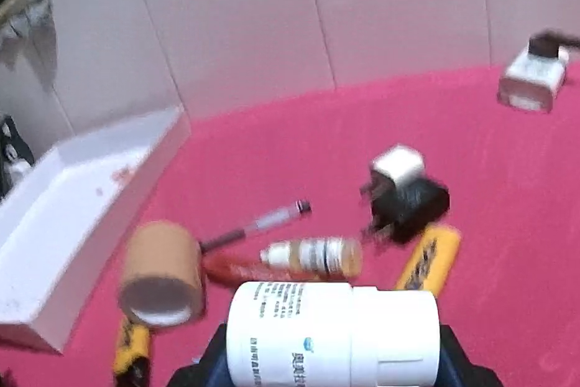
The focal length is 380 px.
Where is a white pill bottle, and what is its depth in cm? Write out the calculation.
Location: (332, 340)
Opposite edges: (225, 341), (439, 341)
Span in the image = 439 - 225 = 214 px
Real span: about 5.8 cm
Depth = focal length * real span / span in the image = 380 * 5.8 / 214 = 10.3 cm
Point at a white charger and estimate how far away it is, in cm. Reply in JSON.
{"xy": [534, 76], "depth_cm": 31.2}
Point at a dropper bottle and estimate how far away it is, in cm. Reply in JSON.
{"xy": [314, 253], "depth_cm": 22.1}
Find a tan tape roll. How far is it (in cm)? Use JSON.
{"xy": [161, 278], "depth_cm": 19.6}
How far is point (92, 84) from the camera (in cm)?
42.3
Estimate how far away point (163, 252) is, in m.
0.209
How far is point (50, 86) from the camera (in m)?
0.416
